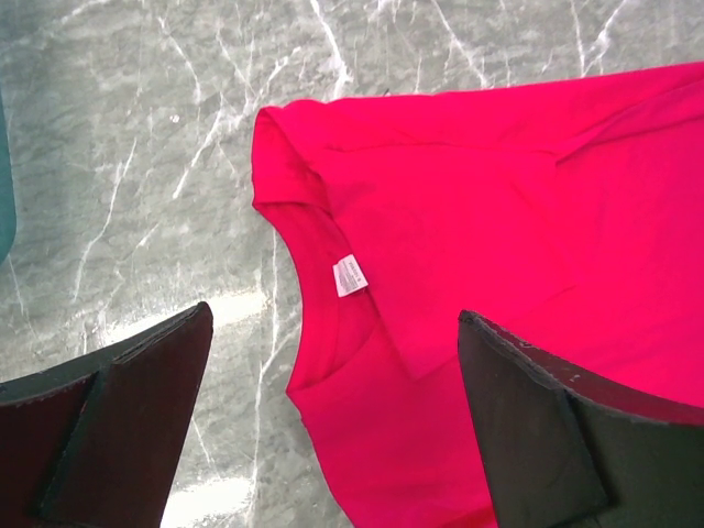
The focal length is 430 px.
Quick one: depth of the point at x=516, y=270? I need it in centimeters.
35.3

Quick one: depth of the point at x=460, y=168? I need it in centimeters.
36.0

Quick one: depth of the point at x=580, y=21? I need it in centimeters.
41.7

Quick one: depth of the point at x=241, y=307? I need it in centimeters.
32.4

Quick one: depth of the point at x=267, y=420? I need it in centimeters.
31.2

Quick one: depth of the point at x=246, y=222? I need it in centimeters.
33.6

